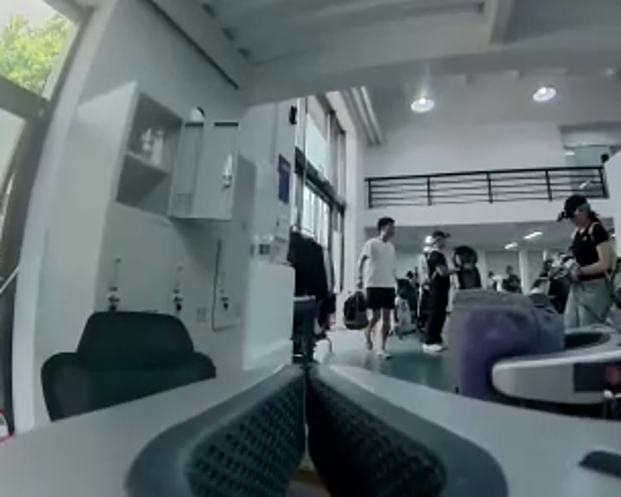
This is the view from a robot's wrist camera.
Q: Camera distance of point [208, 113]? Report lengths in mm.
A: Looks like 2082 millimetres.
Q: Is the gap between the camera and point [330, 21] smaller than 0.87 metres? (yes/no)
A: no
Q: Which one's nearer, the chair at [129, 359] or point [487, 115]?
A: The closer one is the chair at [129, 359].
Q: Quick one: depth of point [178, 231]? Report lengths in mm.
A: Roughly 1221 millimetres.
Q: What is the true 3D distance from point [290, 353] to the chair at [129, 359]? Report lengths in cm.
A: approx 135.8 centimetres
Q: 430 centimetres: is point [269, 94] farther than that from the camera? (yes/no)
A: no
